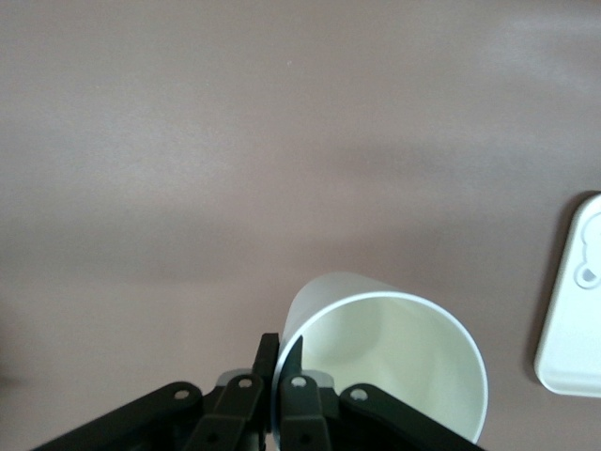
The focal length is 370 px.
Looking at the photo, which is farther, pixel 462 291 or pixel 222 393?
pixel 462 291

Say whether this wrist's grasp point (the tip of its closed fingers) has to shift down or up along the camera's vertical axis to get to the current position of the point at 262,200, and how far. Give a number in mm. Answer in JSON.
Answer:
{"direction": "up", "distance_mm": 90}

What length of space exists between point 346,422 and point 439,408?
0.255 ft

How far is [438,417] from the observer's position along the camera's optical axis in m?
0.161

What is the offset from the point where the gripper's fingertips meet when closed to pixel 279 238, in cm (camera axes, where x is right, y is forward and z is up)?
(-1.4, 19.9, 5.4)

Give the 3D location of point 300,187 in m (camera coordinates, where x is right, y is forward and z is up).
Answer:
(-0.003, 0.354, 0.041)

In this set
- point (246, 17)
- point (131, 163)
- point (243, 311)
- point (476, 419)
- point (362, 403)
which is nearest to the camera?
point (362, 403)

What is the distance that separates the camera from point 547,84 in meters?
0.343

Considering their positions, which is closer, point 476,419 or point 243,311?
point 476,419

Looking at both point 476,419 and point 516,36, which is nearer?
point 476,419

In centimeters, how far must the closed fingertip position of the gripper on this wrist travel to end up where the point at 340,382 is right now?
5.6

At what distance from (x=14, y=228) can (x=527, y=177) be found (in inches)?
19.98

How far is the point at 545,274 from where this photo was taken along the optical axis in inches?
14.94

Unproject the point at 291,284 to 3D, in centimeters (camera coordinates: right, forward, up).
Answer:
(-1.2, 37.3, -5.6)

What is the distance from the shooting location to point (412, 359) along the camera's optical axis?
187mm

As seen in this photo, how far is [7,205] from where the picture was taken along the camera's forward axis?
348 millimetres

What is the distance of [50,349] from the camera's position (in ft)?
1.238

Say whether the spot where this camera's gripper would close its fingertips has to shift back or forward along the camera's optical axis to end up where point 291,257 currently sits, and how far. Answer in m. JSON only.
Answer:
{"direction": "forward", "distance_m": 0.203}

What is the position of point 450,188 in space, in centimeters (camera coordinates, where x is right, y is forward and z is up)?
(14.5, 35.9, 4.1)

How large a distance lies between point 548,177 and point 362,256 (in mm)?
201

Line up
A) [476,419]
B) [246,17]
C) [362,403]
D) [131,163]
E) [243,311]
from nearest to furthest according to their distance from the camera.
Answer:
[362,403]
[476,419]
[246,17]
[131,163]
[243,311]

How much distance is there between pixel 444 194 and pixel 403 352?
0.698 ft

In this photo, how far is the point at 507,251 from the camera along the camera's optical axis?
374 millimetres

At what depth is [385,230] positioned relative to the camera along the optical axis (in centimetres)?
36.5

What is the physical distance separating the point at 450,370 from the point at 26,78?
40.9 centimetres

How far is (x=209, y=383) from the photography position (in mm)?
391

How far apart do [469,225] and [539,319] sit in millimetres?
136
